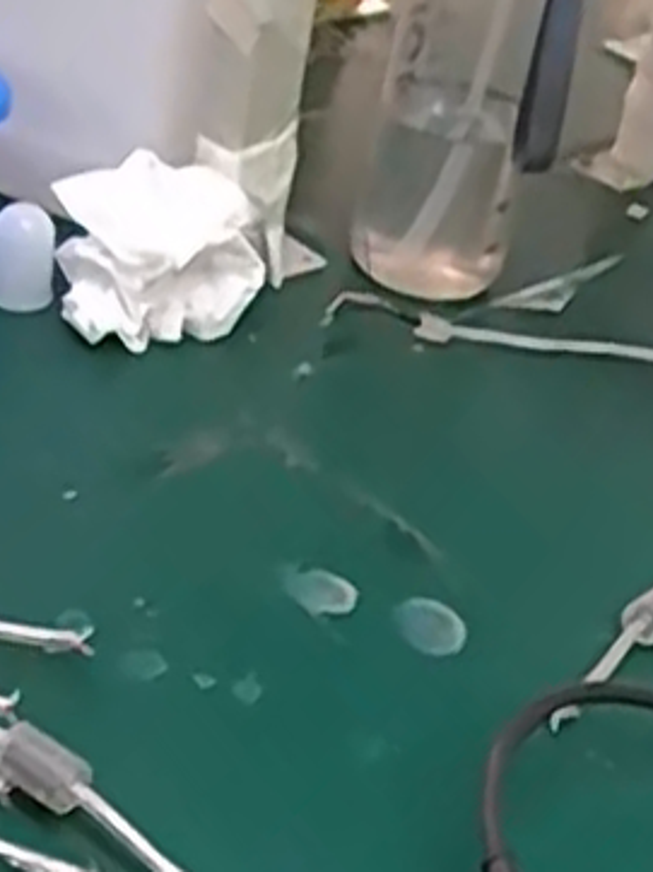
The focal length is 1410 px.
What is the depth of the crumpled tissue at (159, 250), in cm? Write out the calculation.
Edges: (56, 261), (265, 262)
Physical size ≈ 9.1 cm
Size in the image = √((265 − 56)² + (262 − 261)²) = 209 px
Depth = focal length × physical size ÷ size in the image = 1410 × 9.1 ÷ 209 = 61.4 cm
